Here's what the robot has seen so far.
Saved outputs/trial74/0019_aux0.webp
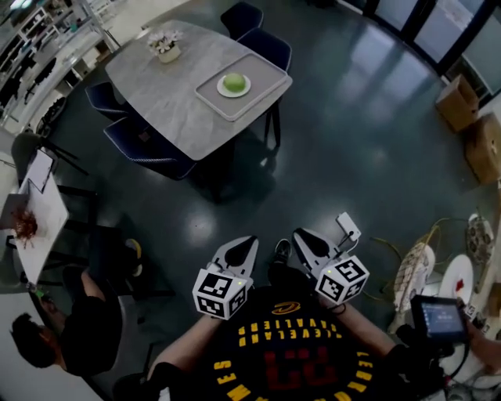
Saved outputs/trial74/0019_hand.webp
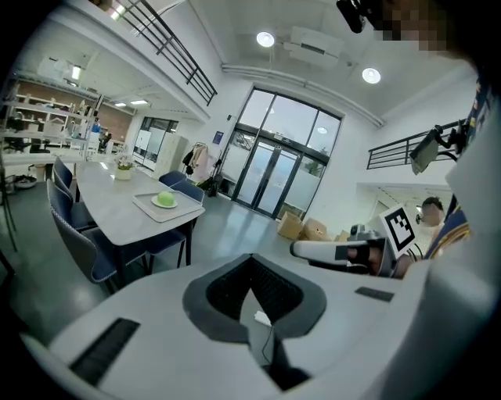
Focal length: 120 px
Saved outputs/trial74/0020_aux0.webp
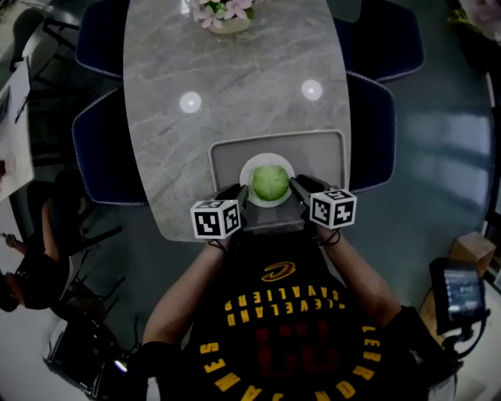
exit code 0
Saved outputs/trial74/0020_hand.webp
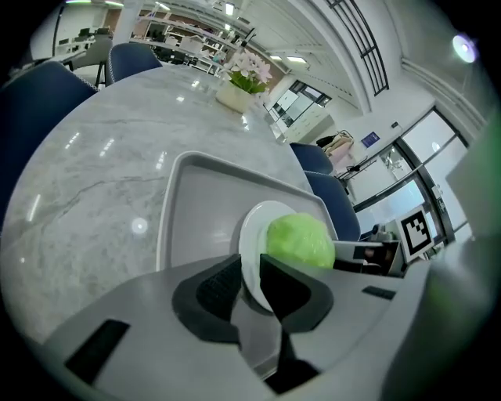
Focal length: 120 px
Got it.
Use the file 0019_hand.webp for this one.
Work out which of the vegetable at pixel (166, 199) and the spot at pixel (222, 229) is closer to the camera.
The vegetable at pixel (166, 199).
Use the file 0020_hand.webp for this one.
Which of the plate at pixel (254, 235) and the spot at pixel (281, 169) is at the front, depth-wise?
I'd say the plate at pixel (254, 235).
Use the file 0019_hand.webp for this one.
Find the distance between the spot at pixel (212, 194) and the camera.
Estimated at 385 cm.
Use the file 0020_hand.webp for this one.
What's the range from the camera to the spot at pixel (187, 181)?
Somewhere near 13 cm.
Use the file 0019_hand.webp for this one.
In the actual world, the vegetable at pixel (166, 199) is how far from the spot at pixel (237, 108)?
Roughly 453 cm in a straight line.
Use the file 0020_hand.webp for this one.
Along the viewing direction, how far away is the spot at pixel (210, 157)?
Maybe 14 cm.
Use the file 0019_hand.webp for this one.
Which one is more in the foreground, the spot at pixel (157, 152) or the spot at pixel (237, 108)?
The spot at pixel (237, 108) is nearer the lens.
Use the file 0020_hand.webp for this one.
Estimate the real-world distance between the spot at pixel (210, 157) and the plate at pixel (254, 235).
I'd say 11 cm.
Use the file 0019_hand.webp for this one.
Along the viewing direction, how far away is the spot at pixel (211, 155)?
The depth is 387 cm.
